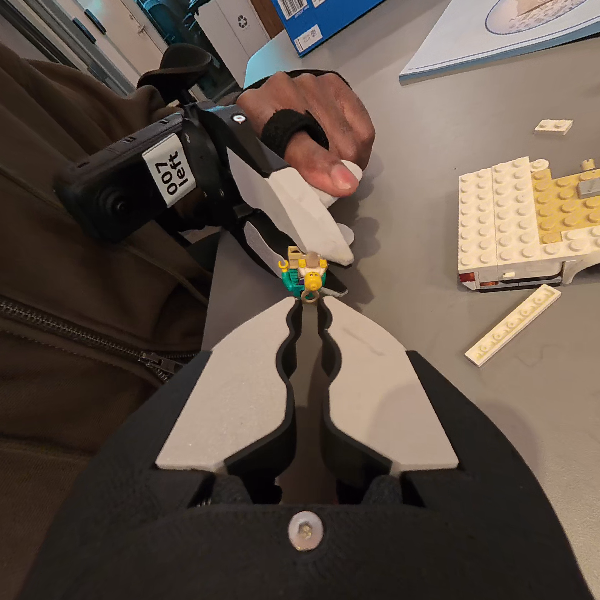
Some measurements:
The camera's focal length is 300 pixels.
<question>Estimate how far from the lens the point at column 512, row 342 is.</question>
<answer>~13.5 cm</answer>
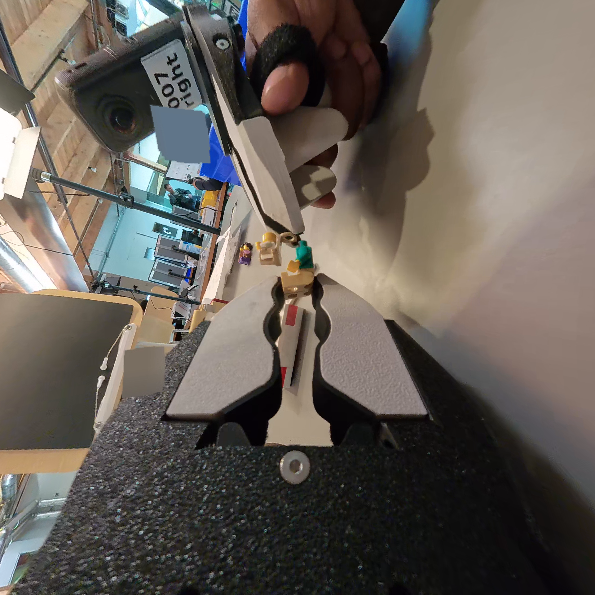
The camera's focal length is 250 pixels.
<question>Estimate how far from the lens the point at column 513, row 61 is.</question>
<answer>~10.5 cm</answer>
